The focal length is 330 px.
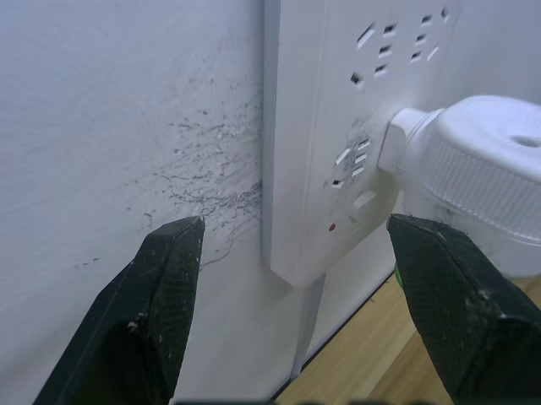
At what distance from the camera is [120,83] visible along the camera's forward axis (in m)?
0.087

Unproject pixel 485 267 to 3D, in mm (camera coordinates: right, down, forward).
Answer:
(43, 13, 67)

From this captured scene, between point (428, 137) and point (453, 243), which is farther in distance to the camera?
point (428, 137)

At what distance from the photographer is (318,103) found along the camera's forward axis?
0.107 metres

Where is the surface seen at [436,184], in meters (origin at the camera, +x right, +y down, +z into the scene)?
(0.055, -0.005, 0.110)

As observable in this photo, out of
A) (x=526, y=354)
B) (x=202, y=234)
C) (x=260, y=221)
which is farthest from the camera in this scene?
(x=260, y=221)

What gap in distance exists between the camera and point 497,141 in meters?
0.095

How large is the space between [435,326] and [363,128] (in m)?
0.078

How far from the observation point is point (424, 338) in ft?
0.257

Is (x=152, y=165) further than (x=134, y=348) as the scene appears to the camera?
Yes

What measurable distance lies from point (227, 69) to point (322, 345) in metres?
0.326

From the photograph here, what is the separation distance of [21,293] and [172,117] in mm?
68

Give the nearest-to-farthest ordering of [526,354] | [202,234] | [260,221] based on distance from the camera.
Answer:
[526,354]
[202,234]
[260,221]

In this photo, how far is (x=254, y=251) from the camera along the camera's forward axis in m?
0.164

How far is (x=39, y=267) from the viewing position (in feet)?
0.321

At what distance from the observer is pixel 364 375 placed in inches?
13.13

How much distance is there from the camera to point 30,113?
77mm

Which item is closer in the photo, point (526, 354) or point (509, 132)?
point (526, 354)

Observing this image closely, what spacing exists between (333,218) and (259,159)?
4.5 centimetres

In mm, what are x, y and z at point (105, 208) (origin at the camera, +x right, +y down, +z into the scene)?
(-50, 3, 103)

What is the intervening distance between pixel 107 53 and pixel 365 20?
2.86 inches

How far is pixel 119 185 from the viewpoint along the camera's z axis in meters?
0.102

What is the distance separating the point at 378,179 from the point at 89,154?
0.397ft
